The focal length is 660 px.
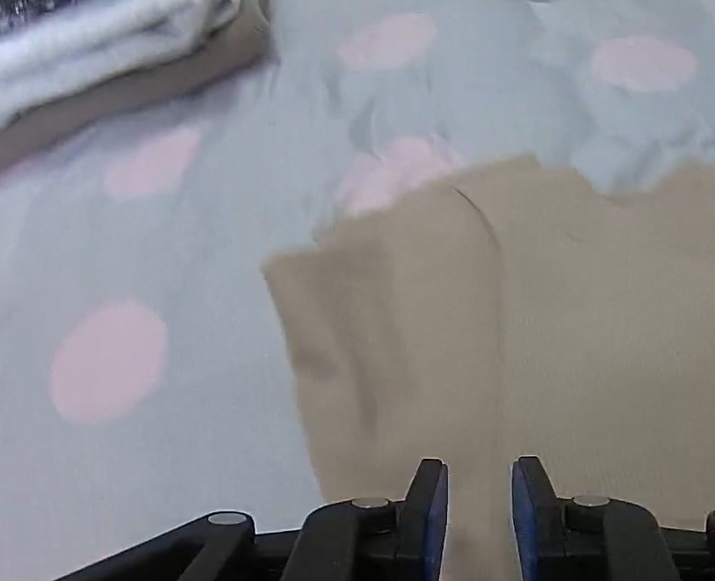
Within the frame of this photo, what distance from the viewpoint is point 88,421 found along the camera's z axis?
12.24 inches

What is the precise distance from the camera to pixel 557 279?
0.257 metres

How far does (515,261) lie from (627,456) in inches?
3.92

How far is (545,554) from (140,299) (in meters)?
0.301

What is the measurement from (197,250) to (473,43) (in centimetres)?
23.2

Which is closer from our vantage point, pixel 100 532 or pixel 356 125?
pixel 100 532

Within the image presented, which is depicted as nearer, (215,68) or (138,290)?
(138,290)

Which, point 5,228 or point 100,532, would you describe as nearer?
point 100,532

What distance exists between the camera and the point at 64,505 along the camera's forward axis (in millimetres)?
286

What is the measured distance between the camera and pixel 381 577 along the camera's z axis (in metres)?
0.091

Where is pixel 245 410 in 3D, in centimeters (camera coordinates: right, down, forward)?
(-5.2, 5.4, 29.2)

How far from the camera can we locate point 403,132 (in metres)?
0.378

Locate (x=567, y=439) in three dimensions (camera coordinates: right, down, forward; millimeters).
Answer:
(70, 50, 207)

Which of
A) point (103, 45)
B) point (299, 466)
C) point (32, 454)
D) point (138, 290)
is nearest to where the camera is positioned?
point (299, 466)

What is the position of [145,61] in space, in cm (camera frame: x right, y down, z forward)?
(-15.2, -15.7, 41.7)

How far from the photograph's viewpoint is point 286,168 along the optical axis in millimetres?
382

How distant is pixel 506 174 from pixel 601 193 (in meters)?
0.047

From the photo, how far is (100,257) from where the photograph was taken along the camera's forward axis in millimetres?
380

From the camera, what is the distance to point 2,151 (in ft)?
1.520

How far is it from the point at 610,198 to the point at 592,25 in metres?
0.195

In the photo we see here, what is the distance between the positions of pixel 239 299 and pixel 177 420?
7.0cm

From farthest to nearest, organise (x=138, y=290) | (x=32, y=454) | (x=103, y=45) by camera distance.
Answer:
1. (x=103, y=45)
2. (x=138, y=290)
3. (x=32, y=454)

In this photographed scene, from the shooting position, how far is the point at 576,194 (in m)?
0.289
